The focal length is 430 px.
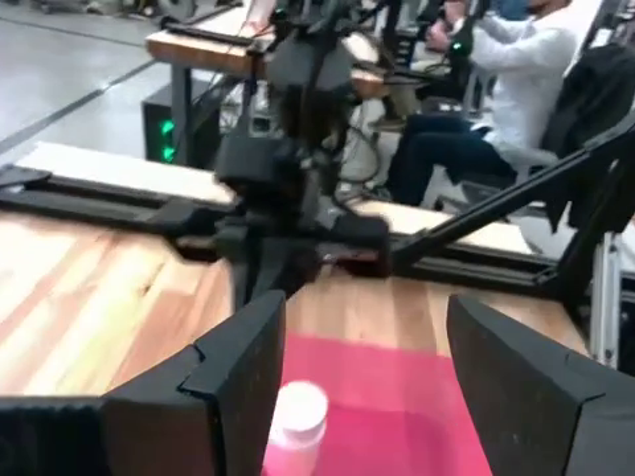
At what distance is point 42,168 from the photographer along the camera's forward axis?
60.2 centimetres

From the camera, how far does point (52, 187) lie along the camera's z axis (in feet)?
1.84

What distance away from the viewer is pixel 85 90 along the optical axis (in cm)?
327.1

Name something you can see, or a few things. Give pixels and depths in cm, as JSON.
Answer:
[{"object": "person", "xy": [509, 66], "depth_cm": 164.0}]

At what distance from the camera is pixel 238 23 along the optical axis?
1634 millimetres

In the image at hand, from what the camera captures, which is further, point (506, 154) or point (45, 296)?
point (506, 154)

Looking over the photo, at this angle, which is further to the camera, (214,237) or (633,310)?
(633,310)

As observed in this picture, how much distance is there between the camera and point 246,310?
94 mm

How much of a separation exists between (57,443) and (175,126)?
166.0 centimetres

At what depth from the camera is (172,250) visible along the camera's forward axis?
368mm

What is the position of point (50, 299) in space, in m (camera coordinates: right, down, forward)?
(-0.261, 0.060, 0.427)

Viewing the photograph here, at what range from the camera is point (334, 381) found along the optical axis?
364 mm

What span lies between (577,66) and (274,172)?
6.339 ft

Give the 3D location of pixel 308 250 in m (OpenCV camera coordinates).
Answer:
(-0.006, 0.009, 0.312)

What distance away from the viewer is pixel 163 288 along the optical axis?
0.46 meters

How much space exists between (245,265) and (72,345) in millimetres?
195

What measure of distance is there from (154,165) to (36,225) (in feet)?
0.63

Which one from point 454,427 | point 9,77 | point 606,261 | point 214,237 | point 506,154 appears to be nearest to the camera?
point 214,237
